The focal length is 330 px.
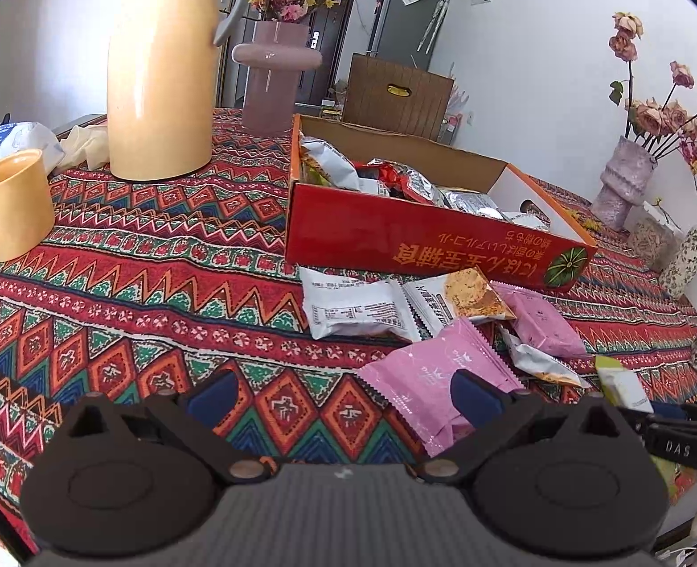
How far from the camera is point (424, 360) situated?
18.9 cm

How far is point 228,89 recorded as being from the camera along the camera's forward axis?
312.5 cm

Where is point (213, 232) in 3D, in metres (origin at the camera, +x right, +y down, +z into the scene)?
(-0.118, -0.045, 0.272)

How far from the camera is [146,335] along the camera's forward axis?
0.177 m

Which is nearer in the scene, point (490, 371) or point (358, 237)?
point (490, 371)

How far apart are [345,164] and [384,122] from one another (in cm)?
103.5

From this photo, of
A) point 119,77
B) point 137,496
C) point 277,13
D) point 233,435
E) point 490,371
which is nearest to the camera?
point 137,496

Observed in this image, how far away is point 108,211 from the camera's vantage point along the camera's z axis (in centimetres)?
26.4

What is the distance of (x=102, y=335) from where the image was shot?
0.166 metres

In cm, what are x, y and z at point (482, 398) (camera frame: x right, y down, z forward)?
(4.8, 4.1, 10.8)

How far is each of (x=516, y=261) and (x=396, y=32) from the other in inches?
119.37

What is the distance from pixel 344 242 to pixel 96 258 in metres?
0.206

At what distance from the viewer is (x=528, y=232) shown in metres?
0.259

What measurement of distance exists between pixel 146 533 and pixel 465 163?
1.664 feet

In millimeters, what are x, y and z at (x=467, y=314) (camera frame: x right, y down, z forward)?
(91, 23, 244)

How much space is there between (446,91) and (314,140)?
1091 millimetres

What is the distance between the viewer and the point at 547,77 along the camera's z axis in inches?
41.70

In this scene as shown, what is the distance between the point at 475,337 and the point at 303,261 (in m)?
0.141

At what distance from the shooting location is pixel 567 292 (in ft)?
1.091

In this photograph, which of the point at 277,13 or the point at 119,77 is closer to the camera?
the point at 119,77

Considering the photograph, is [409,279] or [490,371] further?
[409,279]

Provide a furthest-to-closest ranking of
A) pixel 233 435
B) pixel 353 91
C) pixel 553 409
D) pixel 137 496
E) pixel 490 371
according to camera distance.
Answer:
1. pixel 353 91
2. pixel 490 371
3. pixel 233 435
4. pixel 553 409
5. pixel 137 496

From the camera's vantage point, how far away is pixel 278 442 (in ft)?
0.491
